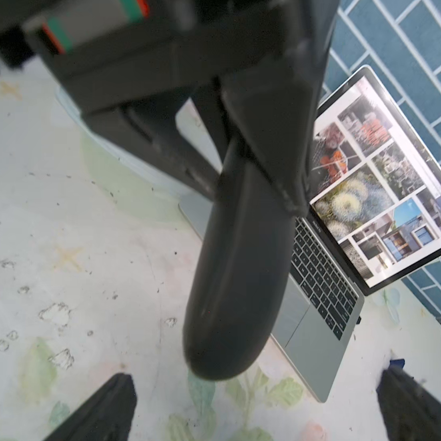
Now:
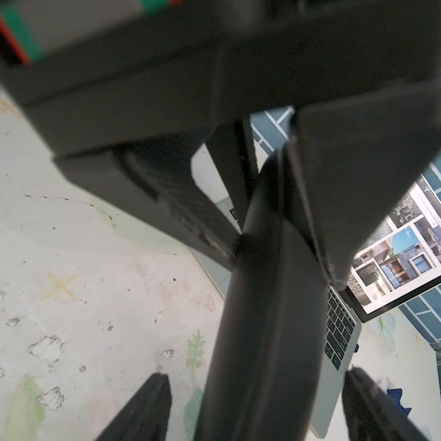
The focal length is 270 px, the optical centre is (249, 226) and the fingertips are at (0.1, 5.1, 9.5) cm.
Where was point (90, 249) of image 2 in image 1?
[93, 223]
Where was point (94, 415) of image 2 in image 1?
[102, 374]
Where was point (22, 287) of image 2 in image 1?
[30, 258]
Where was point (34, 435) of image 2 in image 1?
[48, 391]
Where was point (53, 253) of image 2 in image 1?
[58, 227]
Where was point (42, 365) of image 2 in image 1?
[52, 329]
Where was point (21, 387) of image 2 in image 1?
[34, 348]
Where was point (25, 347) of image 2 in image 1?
[36, 313]
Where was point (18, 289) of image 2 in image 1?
[27, 260]
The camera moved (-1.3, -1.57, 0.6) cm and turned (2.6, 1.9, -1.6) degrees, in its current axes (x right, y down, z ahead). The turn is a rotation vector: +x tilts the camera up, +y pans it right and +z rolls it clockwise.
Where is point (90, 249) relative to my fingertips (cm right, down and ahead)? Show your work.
Same point in image 1: (93, 223)
Lens distortion: small, but non-square pixels can throw off triangulation
Depth ≈ 27.0 cm
Right of the camera ≈ -16.0 cm
Down from the camera ≈ 2.1 cm
From the fingertips = (right, down, depth) - fingertips = (-16.0, 2.1, 27.0) - (0.1, 5.1, 9.5) = (-16.1, -3.0, 17.5) cm
Is that point where the fingertips would close? no
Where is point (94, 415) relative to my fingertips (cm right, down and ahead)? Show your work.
Same point in image 1: (102, 374)
Lens distortion: small, but non-square pixels can throw off triangulation
Depth ≈ 22.1 cm
Right of the camera ≈ -12.7 cm
Down from the camera ≈ 14.4 cm
From the fingertips = (right, down, depth) - fingertips = (-12.7, 14.4, 22.1) - (0.1, 5.1, 9.5) = (-12.8, 9.3, 12.6) cm
Is that point where the fingertips would close? no
